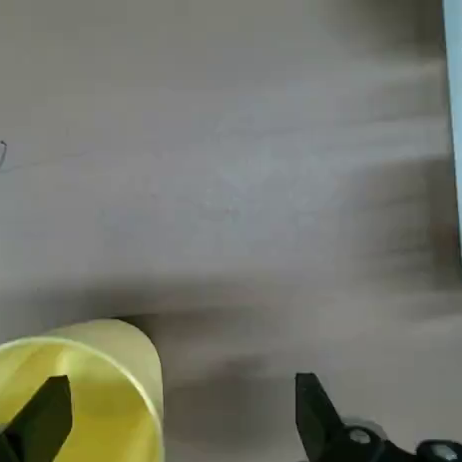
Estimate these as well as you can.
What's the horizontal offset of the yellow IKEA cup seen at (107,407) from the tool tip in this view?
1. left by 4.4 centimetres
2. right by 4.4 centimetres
1
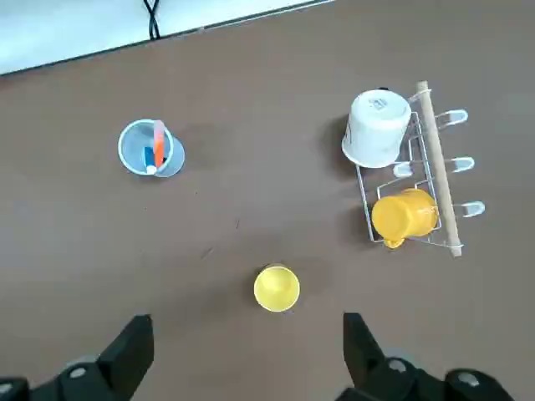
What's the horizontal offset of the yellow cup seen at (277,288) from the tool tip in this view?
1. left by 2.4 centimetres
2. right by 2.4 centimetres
2
